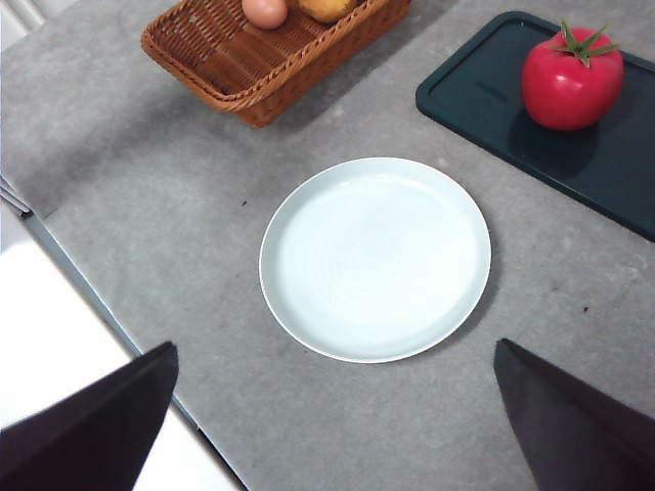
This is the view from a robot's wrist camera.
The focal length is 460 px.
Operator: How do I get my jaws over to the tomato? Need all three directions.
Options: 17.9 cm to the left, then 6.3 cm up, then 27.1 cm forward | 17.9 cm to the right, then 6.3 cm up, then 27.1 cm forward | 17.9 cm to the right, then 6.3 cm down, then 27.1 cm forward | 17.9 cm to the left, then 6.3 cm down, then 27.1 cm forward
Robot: 17.9 cm to the right, then 6.3 cm up, then 27.1 cm forward
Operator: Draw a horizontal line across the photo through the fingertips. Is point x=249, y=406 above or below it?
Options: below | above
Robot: below
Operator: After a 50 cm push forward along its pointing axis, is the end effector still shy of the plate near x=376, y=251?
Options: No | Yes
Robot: No
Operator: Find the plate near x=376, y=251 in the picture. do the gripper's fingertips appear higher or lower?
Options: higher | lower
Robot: lower
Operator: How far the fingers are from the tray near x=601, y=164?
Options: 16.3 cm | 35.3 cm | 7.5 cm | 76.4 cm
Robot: 35.3 cm
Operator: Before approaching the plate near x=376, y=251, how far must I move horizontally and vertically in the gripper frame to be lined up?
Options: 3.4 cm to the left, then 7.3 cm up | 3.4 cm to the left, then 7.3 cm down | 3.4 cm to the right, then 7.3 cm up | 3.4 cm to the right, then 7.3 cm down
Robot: 3.4 cm to the right, then 7.3 cm down
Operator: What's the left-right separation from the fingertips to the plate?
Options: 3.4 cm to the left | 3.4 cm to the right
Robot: 3.4 cm to the right
